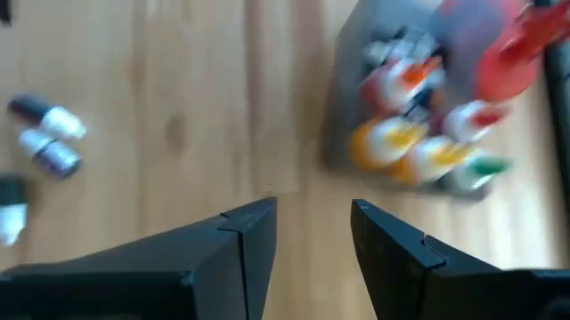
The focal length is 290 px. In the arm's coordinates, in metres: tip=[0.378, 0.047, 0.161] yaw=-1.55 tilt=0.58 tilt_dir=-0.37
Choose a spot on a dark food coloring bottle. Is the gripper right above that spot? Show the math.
Dark food coloring bottle: pixel (58, 159)
Where the gripper would land: (258, 210)
Gap right in the image: about -0.154 m
Gap up in the image: about 0.037 m
Image right, in the arm's axes = (cos(yaw), sin(yaw)) = (cos(-1.55), sin(-1.55)) = (0.021, -1.000)
Image up, in the arm's axes = (-sin(yaw), cos(yaw)) = (1.000, 0.021)
Move = gap right * image right + gap up * image up = -0.154 * (0.021, -1.000) + 0.037 * (1.000, 0.021) = (0.034, 0.155) m
Target = tip + move = (0.378, 0.047) + (0.034, 0.155) = (0.412, 0.202) m
Length of the move = sqrt(0.034^2 + 0.155^2) = 0.159 m
Lined up (within 0.02 m)? 0.159 >= 0.02, so no
